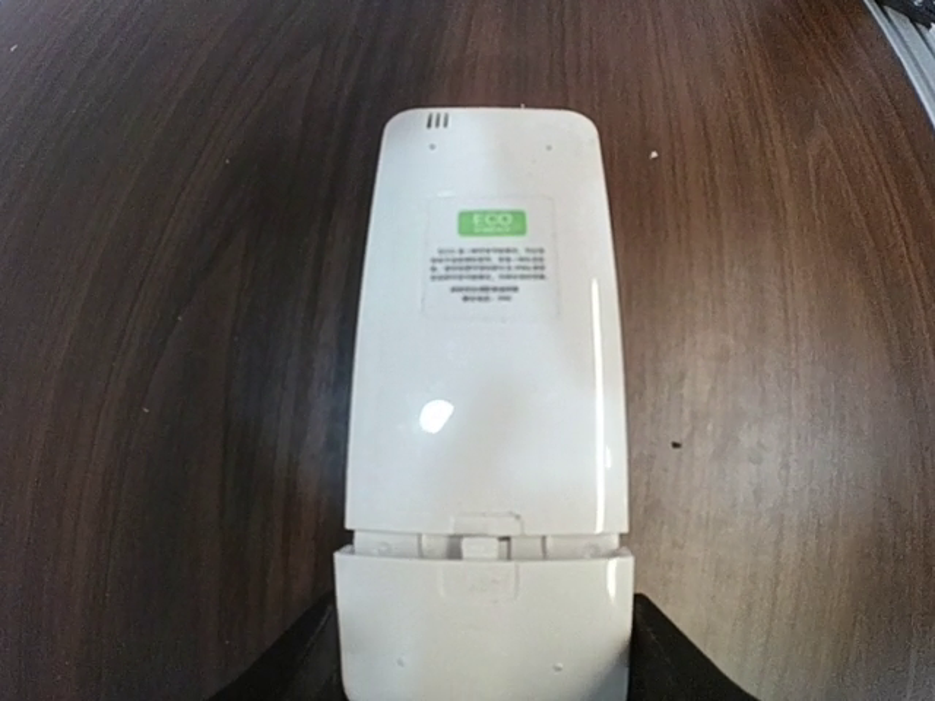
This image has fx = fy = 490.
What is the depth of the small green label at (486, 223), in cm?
11.0
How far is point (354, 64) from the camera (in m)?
0.14
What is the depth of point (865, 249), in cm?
12.4
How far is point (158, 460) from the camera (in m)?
0.11
